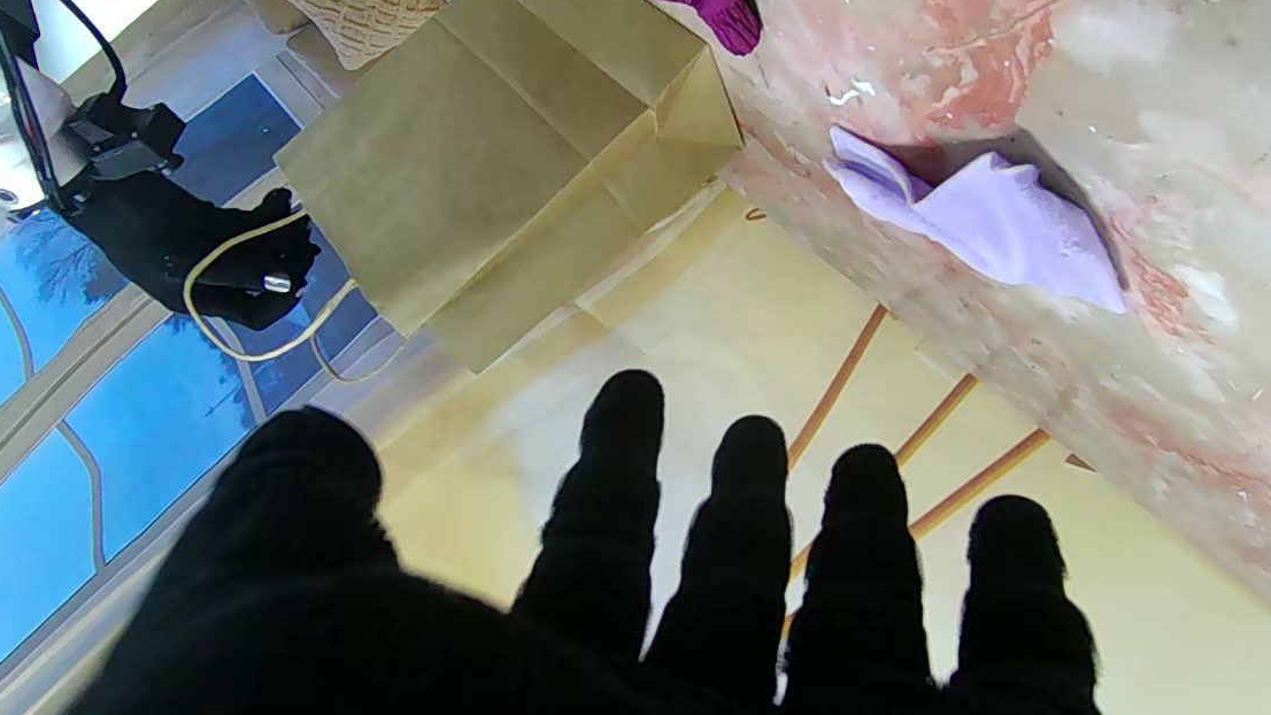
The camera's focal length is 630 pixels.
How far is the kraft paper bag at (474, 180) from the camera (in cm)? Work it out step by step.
True span ~ 26.7 cm
Opposite edges: (356, 279), (670, 19)
Span in the image = sqrt((670 - 356)**2 + (279 - 19)**2) = 408 px
Distance from the camera = focal length * true span / span in the image = 630 * 26.7 / 408 = 41.2 cm
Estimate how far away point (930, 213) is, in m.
0.280
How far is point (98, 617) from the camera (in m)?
0.551
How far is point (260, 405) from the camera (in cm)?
60.3
